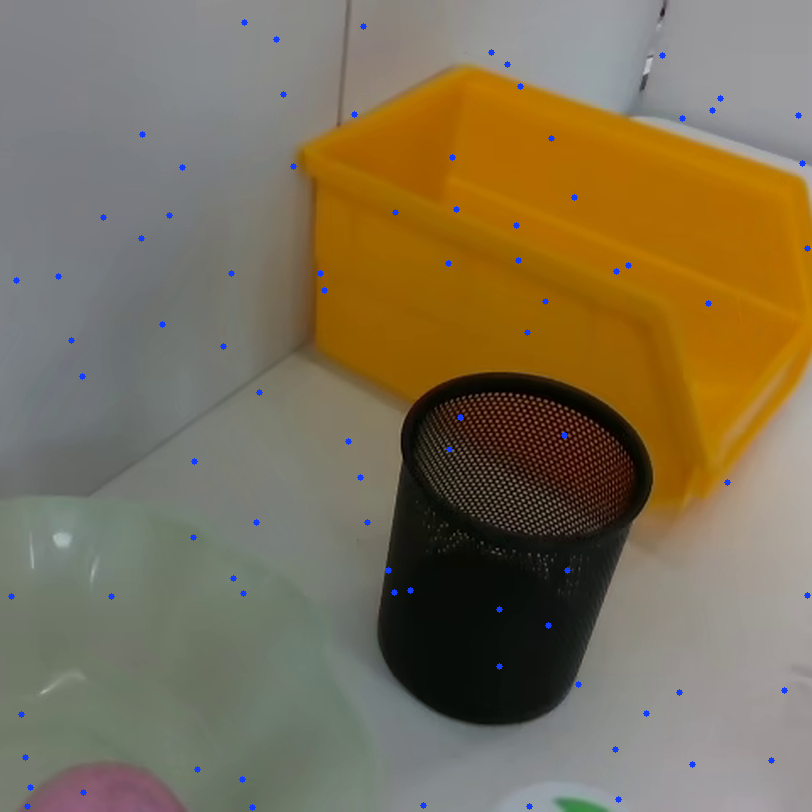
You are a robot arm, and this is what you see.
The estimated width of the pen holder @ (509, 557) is 75 mm.
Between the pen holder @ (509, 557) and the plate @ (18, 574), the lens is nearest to the pen holder.
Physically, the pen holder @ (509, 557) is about 128 mm in length.
